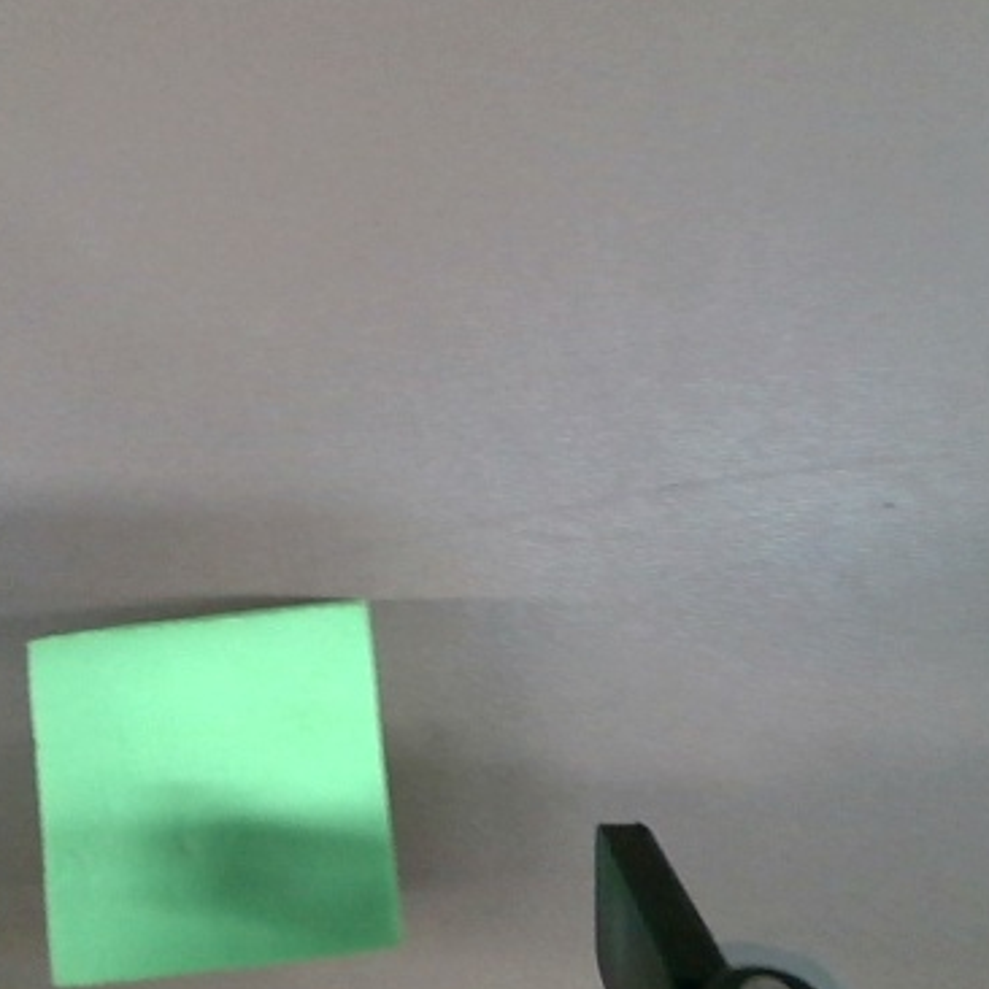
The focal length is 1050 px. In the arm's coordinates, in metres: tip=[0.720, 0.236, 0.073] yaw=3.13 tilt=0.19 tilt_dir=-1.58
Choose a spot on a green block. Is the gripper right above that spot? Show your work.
Green block: pixel (212, 790)
Spot straight below the gripper: (298, 810)
Offset right in the image: about -0.015 m
Offset up in the image: about 0.004 m
Image right, in the arm's axes = (cos(yaw), sin(yaw)) = (cos(3.13), sin(3.13)) = (-1.000, 0.012)
Image up, in the arm's axes = (-sin(yaw), cos(yaw)) = (-0.012, -1.000)
Move = offset right * image right + offset up * image up = -0.015 * (-1.000, 0.012) + 0.004 * (-0.012, -1.000) = (0.015, -0.004) m
New position = tip + move = (0.720, 0.236) + (0.015, -0.004) = (0.735, 0.232) m
Length of the move = sqrt(0.015^2 + (-0.004)^2) = 0.016 m
Lined up (within 0.02 m)? 0.016 < 0.02, so yes
